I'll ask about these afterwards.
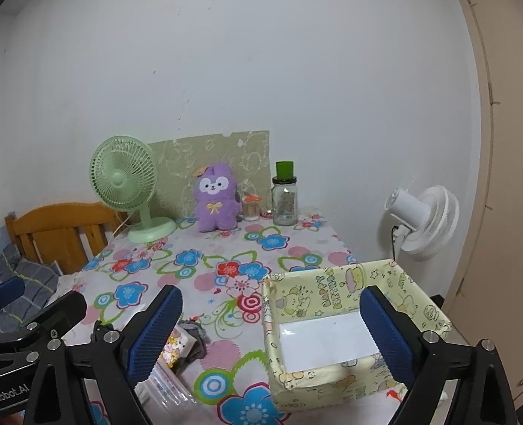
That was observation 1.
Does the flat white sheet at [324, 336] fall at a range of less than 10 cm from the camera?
No.
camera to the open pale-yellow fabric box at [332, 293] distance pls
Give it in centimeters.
29.5
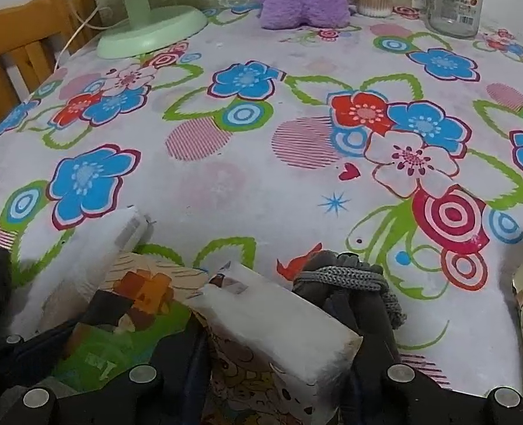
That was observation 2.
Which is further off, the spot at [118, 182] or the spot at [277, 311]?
spot at [118, 182]
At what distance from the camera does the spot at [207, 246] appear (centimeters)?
20.0
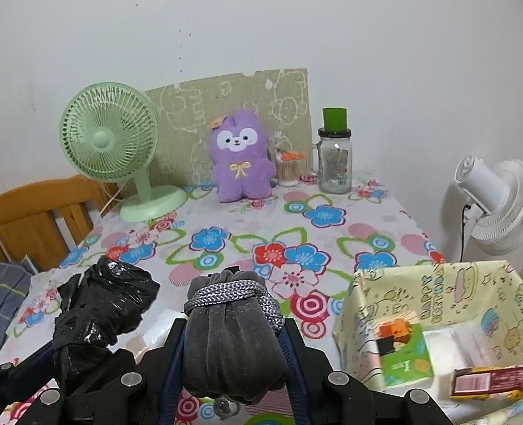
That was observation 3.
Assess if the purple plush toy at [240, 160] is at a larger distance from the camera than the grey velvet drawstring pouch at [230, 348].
Yes.
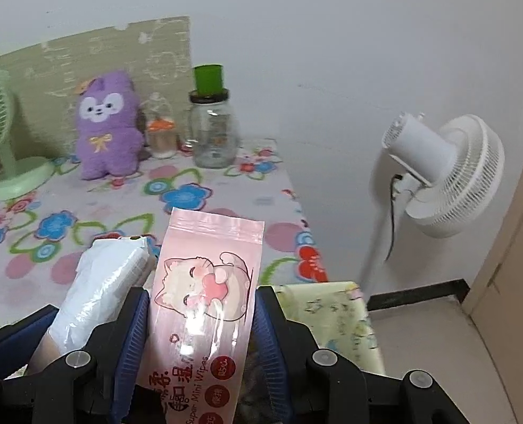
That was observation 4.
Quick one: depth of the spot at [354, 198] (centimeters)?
85.4
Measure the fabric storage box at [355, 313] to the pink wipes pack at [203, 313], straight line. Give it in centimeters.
14.8
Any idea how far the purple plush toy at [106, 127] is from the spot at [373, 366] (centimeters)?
56.5
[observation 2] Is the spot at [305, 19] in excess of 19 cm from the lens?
Yes.
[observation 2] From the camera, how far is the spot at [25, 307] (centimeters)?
18.2
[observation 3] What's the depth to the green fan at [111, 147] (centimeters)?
45.5
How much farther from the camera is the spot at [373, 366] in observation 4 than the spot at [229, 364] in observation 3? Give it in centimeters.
9.8
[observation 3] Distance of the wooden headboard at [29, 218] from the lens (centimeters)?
72.2
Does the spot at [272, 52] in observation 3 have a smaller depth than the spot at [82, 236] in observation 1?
Yes.
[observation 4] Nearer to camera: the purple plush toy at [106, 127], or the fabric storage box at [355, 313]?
fabric storage box
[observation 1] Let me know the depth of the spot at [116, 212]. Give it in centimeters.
73.5
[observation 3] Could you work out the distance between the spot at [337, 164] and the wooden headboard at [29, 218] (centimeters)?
98.5
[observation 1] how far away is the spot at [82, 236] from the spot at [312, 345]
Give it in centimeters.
100.7
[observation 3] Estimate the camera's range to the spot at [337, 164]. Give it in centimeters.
55.8
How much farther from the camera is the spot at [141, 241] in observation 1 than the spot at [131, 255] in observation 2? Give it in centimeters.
47.3
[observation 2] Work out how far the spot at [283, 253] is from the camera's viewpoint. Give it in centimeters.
19.1
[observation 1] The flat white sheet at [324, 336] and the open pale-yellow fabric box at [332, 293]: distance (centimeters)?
6.3
